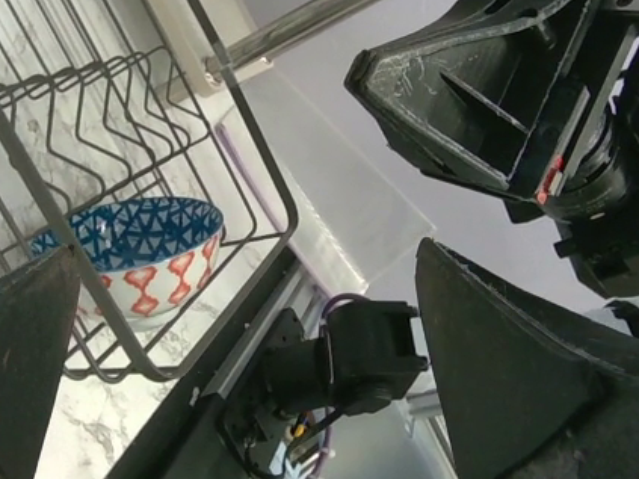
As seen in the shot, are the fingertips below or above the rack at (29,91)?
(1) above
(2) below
(2) below

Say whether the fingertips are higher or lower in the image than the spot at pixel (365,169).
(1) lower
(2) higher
(1) lower

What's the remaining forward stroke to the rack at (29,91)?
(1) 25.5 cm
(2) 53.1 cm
(1) 25.5 cm

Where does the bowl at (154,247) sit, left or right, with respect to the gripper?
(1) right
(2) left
(2) left

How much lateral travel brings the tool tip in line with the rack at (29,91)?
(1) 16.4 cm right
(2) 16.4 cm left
(2) 16.4 cm left

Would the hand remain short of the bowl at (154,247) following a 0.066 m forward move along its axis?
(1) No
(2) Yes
(2) Yes

